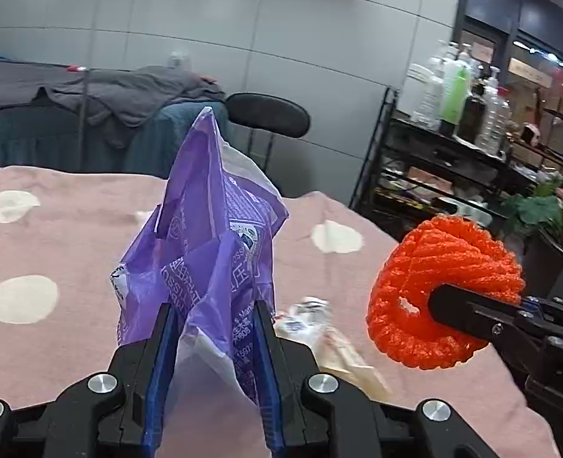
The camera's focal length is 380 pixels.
Query: Where along the depth axis is pixel column 100, row 138, counting from the camera in mm?
Result: Approximately 845 mm.
Query: Estimate depth: pixel column 508, row 314. Use mm.
Result: It's about 137 mm away.
Query: Is pixel column 507, row 343 in excess of 200 mm from the lens? Yes or no?
Result: No
Query: What's the distance between pixel column 76, row 64 and pixel column 507, row 343 in mm?
Result: Just about 1975 mm.
